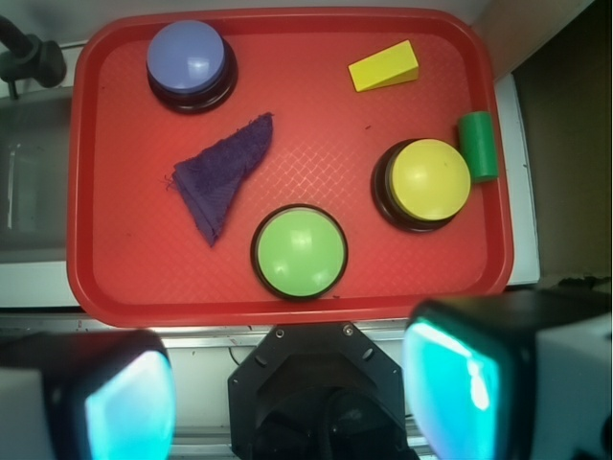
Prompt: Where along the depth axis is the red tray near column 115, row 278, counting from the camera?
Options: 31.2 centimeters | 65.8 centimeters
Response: 31.2 centimeters

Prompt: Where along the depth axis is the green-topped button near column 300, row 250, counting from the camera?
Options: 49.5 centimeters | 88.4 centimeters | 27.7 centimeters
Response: 27.7 centimeters

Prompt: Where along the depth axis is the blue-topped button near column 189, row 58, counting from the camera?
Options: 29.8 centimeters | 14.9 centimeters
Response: 29.8 centimeters

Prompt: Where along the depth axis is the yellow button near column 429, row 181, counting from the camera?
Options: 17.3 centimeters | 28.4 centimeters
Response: 28.4 centimeters

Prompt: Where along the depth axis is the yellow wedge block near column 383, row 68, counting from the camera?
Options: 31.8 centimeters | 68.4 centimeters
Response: 31.8 centimeters

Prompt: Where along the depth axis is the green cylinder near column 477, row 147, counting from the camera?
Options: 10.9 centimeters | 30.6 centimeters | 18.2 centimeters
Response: 30.6 centimeters

